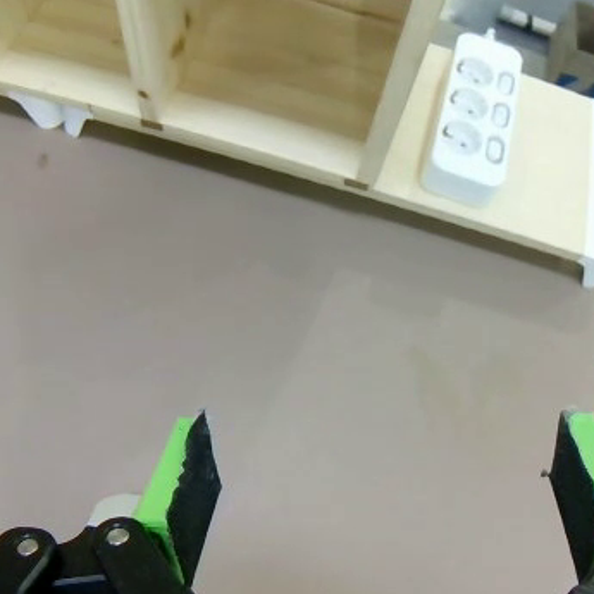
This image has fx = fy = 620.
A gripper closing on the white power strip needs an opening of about 0.069 metres.
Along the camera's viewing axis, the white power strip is 0.534 metres out.
